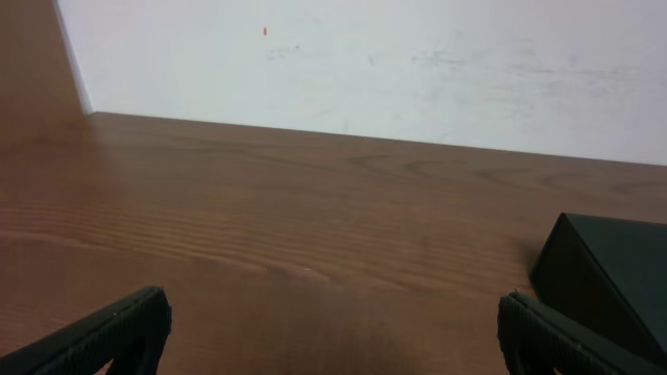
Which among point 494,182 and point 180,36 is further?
point 180,36

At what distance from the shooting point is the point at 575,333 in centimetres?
6.9

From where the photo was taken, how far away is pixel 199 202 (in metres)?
0.42

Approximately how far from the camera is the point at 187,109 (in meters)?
0.63

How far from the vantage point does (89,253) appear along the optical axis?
1.106ft

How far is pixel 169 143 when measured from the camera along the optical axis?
0.56m

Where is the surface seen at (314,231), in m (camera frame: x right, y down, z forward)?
(-0.024, 0.049, 0.382)

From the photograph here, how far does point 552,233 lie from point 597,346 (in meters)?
0.28

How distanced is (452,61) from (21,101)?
0.68 m

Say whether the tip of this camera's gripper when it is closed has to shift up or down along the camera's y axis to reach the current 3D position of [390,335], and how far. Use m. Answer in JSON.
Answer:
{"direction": "down", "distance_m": 0.087}

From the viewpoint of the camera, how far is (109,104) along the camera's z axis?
648mm

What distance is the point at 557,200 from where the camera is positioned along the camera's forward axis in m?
0.46

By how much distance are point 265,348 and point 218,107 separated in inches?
18.93

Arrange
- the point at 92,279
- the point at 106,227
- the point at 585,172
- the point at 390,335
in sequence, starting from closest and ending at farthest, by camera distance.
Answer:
1. the point at 390,335
2. the point at 92,279
3. the point at 106,227
4. the point at 585,172

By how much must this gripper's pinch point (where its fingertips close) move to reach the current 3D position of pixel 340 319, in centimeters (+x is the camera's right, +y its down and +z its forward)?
(0.5, 7.8, 19.1)

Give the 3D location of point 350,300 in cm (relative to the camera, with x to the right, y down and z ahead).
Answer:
(1.3, 10.1, 30.3)

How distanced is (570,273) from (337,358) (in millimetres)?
199

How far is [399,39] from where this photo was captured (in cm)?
51.9

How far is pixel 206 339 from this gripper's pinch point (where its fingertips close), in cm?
21.5

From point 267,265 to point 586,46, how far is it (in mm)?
544

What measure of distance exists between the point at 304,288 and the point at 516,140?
46.7 cm

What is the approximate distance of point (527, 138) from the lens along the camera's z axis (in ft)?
1.89

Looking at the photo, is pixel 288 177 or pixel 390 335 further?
pixel 288 177

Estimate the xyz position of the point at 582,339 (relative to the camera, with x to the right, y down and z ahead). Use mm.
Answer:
(49, 30, 67)

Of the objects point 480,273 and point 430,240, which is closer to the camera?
point 480,273

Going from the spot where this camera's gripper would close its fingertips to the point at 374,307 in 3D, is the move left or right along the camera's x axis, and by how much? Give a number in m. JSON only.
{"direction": "right", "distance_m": 0.035}

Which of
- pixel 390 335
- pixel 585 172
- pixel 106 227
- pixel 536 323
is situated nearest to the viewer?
pixel 536 323
